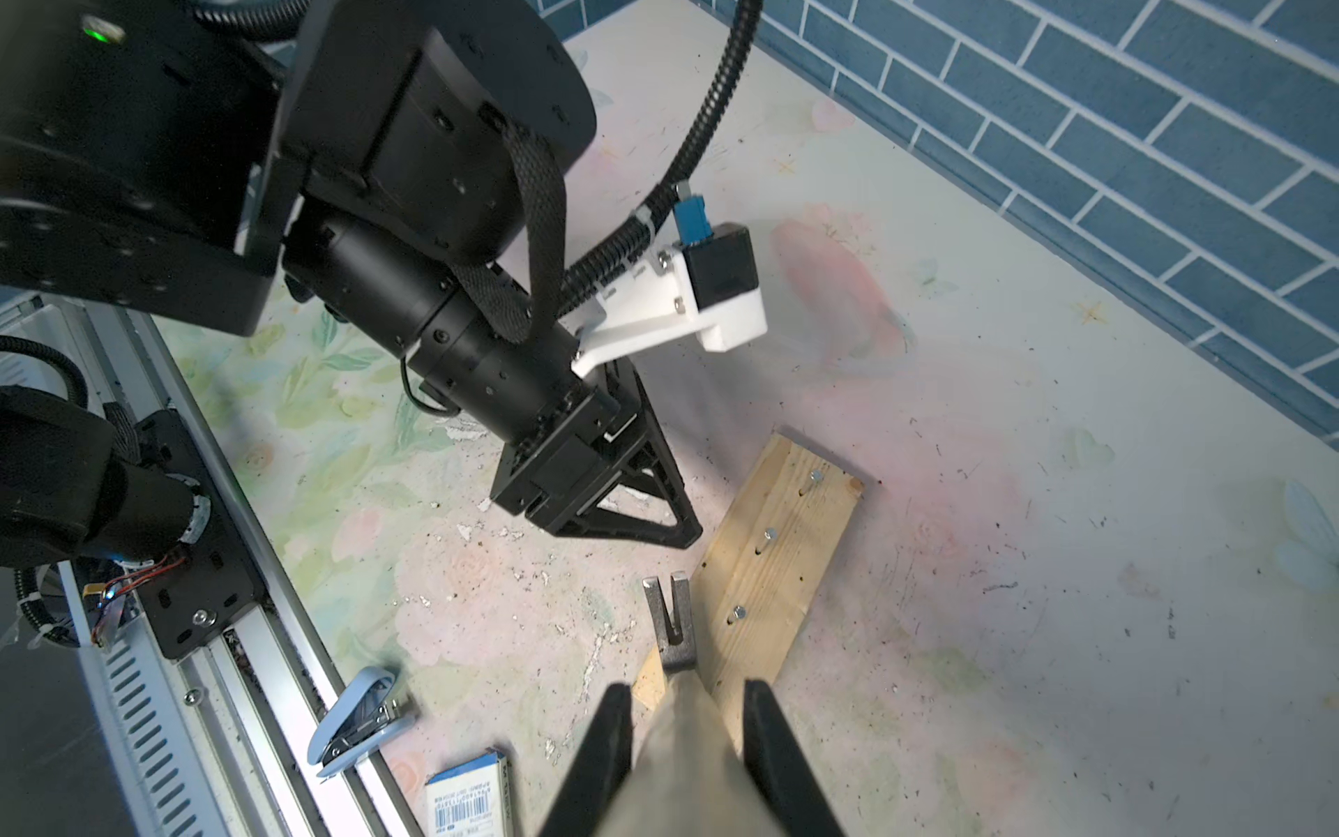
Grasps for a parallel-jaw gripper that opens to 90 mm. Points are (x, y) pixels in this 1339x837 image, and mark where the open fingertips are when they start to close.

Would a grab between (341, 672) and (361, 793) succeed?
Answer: Yes

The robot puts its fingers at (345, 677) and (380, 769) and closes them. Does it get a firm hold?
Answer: Yes

